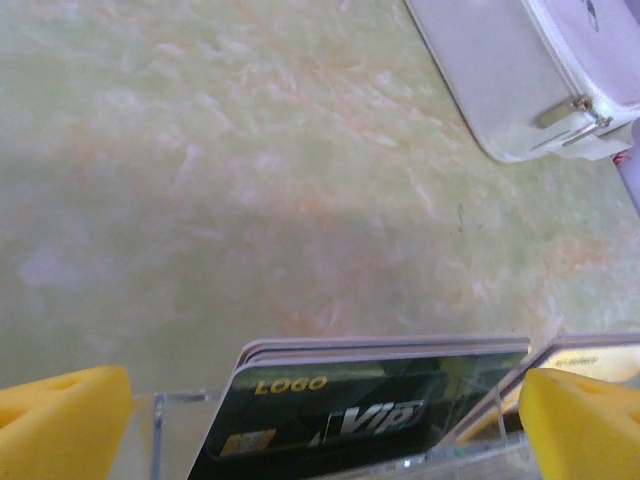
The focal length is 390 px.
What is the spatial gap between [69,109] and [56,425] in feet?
0.520

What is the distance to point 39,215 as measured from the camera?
6.23 inches

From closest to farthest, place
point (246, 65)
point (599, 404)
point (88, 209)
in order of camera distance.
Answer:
1. point (599, 404)
2. point (88, 209)
3. point (246, 65)

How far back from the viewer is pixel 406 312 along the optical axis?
9.57 inches

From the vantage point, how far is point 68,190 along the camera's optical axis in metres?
0.167

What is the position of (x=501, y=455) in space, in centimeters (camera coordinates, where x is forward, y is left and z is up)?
(24.5, -11.4, -13.6)

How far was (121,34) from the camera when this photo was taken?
0.669 feet

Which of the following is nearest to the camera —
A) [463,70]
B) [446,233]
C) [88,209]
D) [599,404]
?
[599,404]

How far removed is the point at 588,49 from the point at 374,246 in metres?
0.248

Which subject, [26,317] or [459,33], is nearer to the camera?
[26,317]

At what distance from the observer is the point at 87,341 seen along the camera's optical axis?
0.501ft

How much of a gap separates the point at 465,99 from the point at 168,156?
0.268 metres

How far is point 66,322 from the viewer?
0.151 metres

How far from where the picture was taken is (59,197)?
164mm

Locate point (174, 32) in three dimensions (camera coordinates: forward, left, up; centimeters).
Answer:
(22.2, 8.3, 11.8)

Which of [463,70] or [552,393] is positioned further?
[463,70]

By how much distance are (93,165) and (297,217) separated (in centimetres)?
10.4

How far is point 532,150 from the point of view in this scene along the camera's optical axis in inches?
13.50

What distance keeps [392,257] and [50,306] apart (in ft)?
0.598

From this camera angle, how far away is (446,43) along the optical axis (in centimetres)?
34.6

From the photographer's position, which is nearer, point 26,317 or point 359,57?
point 26,317

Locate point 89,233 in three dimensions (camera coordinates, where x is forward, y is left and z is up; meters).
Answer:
(0.166, 0.098, 0.003)
